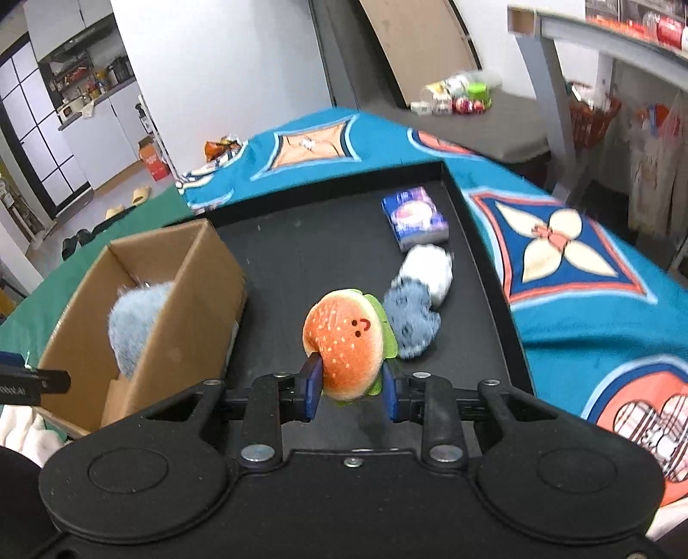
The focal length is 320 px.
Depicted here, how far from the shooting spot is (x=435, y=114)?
59.8 cm

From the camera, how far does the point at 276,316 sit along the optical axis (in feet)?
0.910

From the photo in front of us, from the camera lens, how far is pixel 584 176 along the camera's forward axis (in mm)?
551

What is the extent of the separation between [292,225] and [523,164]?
0.371 meters

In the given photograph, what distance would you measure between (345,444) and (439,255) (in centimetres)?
16.0

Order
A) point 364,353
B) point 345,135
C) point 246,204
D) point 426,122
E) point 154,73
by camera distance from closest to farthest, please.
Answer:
point 364,353 → point 246,204 → point 345,135 → point 426,122 → point 154,73

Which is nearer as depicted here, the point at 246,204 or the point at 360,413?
the point at 360,413

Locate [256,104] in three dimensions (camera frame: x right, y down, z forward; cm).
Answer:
(-46.0, -84.3, 129.3)

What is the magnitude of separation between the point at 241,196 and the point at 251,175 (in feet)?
0.188

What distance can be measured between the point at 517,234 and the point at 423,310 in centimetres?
14.3

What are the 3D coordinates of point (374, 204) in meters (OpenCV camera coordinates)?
(0.024, -0.088, 0.353)

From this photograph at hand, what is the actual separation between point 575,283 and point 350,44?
670mm

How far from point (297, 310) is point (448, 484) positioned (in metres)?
0.240

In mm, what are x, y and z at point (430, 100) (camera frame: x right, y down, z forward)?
(169, -400, 606)

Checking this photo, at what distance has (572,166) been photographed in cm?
47.3

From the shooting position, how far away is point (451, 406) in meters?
0.075

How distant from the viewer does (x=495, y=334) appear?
8.90 inches

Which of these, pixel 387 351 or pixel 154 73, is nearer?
pixel 387 351

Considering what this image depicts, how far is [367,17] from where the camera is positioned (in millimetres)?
537

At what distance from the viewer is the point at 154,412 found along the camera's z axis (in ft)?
0.226

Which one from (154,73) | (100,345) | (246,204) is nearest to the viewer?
(100,345)

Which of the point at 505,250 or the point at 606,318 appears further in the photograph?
the point at 505,250

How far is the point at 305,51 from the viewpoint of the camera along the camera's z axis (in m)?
1.244
